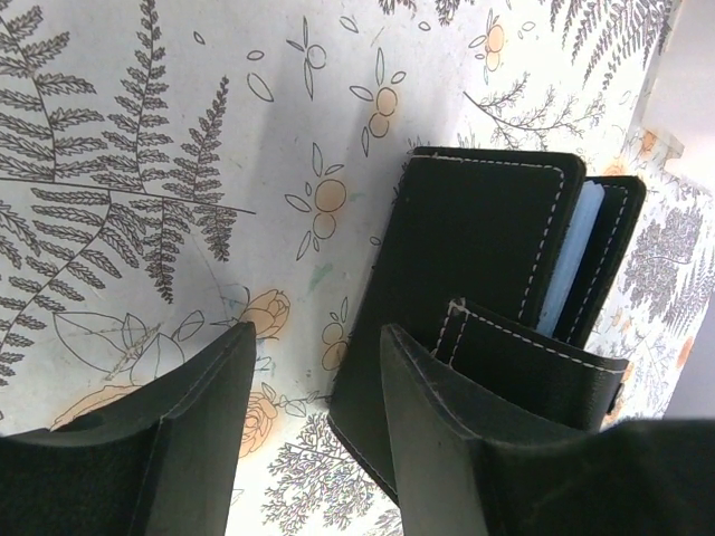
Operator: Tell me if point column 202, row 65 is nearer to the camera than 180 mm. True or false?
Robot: true
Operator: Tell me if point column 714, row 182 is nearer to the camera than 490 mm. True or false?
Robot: true
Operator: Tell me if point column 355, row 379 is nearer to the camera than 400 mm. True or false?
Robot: true
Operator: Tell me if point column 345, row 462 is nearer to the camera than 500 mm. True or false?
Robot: true
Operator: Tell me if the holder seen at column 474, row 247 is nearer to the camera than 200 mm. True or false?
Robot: true
